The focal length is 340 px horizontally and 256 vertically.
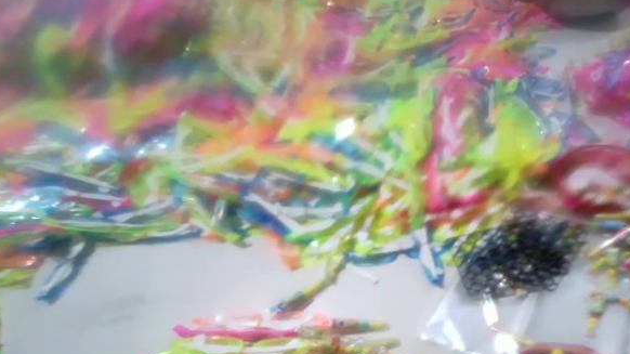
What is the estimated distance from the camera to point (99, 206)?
0.547m

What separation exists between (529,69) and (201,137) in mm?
590

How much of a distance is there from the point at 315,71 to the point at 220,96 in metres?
0.192

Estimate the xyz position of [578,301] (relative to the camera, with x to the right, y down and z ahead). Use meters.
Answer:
(0.280, 0.168, 0.283)

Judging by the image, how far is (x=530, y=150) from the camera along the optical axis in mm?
408

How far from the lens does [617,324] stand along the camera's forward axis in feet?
0.815

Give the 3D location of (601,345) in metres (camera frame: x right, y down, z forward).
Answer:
(0.280, 0.212, 0.238)

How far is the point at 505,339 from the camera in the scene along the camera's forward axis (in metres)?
0.270

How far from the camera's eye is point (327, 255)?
0.406 m

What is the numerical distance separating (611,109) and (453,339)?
58.5cm

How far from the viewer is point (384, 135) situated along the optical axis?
509 mm

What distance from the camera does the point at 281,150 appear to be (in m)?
0.544

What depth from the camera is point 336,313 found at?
334mm

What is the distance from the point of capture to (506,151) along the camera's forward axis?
1.360 ft

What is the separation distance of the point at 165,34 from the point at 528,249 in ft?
2.538

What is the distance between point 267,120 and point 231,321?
409 millimetres

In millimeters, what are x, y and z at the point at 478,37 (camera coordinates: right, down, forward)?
(312, -342, 715)
